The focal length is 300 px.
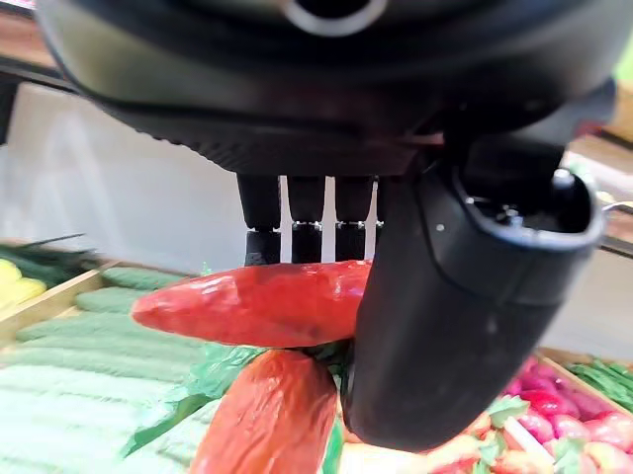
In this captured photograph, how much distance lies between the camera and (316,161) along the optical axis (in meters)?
0.075

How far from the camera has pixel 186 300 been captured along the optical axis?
0.276 feet

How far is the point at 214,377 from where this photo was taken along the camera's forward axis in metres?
0.123

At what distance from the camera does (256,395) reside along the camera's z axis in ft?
0.289

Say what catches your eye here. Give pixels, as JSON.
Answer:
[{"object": "crosswise carrot", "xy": [257, 302]}]

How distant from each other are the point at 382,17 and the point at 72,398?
16.47 inches

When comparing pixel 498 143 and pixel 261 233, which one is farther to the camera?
pixel 261 233

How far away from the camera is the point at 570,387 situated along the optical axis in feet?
1.997

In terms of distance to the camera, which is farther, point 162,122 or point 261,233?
point 261,233

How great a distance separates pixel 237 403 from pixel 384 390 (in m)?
0.047

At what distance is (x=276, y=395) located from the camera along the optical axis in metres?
0.087

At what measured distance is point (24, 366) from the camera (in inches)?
12.78

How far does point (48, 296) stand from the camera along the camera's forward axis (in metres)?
0.465

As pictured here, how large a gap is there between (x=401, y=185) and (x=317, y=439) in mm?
79

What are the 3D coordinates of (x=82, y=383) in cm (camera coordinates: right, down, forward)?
(-26.7, 14.7, 32.1)

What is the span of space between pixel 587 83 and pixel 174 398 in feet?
0.534

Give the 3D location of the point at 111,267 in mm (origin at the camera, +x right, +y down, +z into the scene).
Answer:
(-463, 41, 634)

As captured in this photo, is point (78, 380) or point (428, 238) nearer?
point (428, 238)
